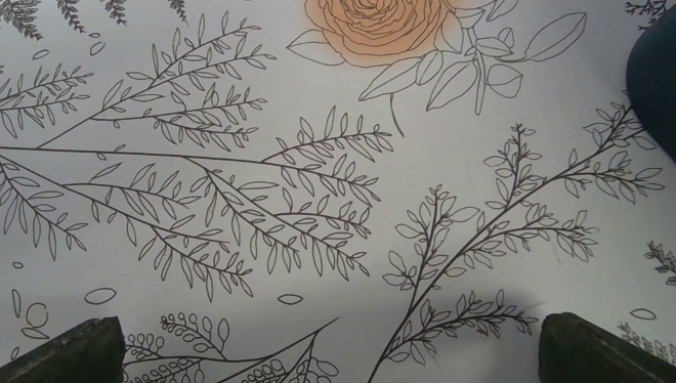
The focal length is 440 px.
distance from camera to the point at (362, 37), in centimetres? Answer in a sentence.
The point at (362, 37) lies at roughly 11.9 centimetres from the camera.

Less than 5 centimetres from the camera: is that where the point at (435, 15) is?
no

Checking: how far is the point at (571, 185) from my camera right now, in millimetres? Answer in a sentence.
In this image, the depth of the point at (571, 185) is roughly 108 millimetres.

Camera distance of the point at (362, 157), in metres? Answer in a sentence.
The z-distance from the camera to the point at (362, 157) is 0.112 metres.

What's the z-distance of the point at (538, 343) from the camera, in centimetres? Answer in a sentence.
Relative to the camera, the point at (538, 343) sits at a depth of 10.1 centimetres.

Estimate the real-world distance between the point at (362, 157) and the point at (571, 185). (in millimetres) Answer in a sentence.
The Euclidean distance from the point at (362, 157) to the point at (571, 185) measures 51 millimetres.

